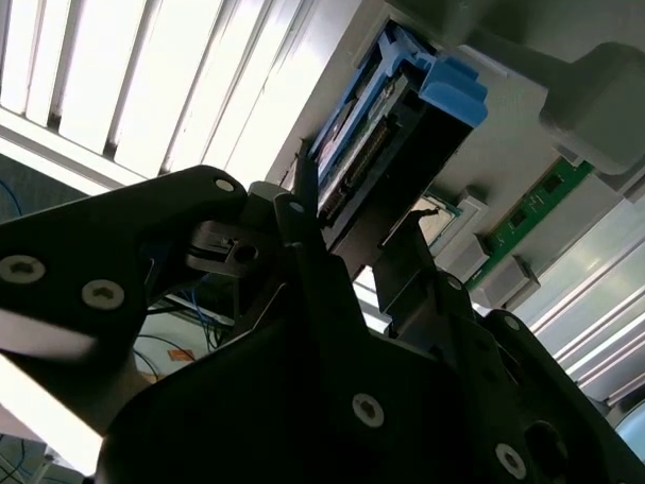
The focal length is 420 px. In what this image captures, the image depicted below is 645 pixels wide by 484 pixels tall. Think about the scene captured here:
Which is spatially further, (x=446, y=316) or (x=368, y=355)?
(x=446, y=316)

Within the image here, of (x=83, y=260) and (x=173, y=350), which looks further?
(x=173, y=350)

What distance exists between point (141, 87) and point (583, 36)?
0.859ft

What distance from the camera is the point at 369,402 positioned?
2.58 inches

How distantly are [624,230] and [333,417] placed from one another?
0.32 metres

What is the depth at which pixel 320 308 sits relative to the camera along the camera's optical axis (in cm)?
8.0

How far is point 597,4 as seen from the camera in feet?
0.72

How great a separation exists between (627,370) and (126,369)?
0.44 m

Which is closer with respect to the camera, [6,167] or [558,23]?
[558,23]

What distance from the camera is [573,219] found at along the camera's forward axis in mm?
287

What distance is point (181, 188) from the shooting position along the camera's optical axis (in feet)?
0.32

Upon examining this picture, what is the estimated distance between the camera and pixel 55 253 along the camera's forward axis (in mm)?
68

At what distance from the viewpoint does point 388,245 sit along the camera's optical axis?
0.14 metres

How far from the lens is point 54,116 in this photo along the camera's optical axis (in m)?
0.28

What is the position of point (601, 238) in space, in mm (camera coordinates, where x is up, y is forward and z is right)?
(3, 298, 199)

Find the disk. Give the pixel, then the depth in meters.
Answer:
[390, 132], 0.114 meters

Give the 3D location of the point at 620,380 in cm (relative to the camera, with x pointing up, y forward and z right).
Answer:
(-12.5, 37.9, 26.8)

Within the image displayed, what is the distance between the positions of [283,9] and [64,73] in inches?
5.81
